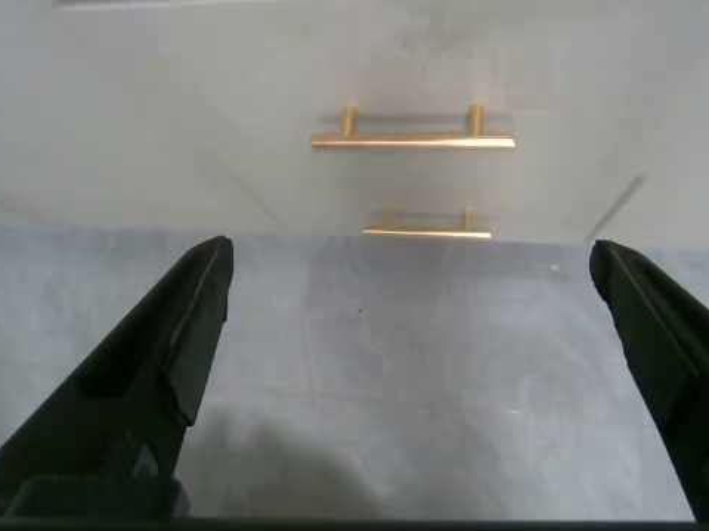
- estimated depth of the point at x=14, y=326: 37.1 inches
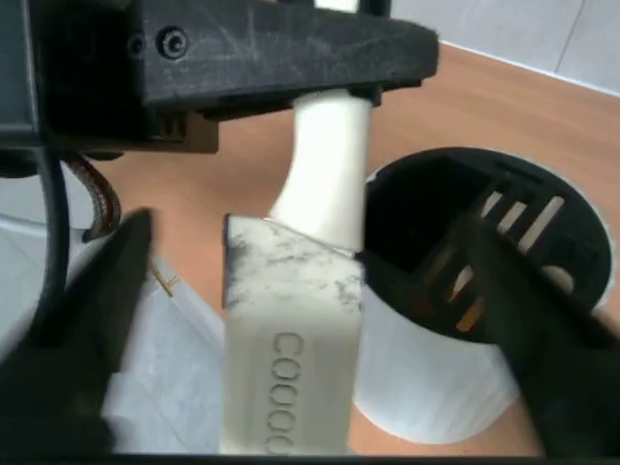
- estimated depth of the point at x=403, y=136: 25.4 inches
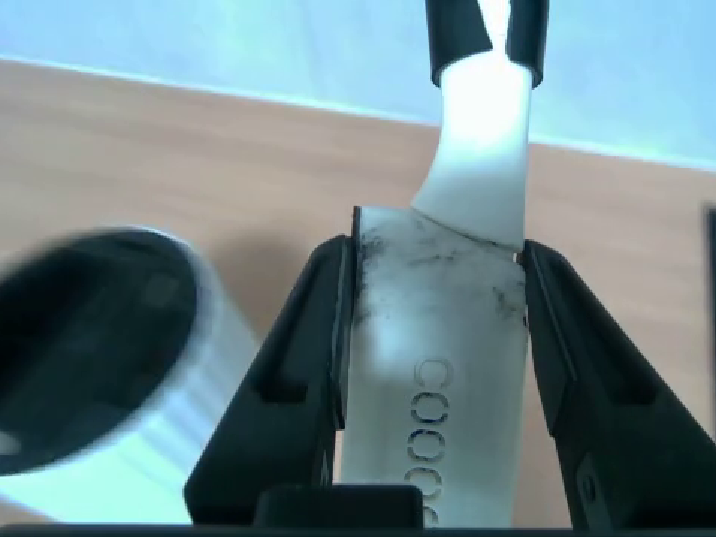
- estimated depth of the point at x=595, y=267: 20.4 inches
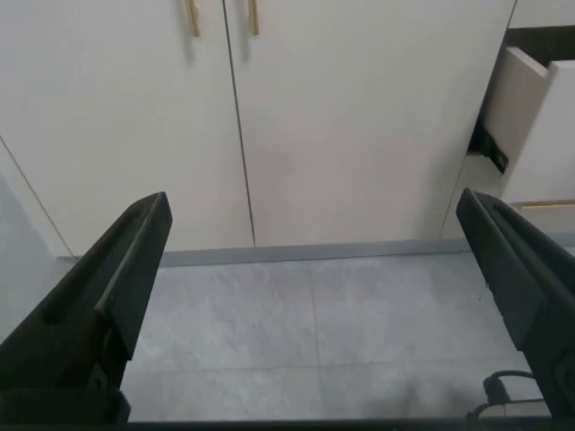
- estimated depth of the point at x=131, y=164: 28.0 inches
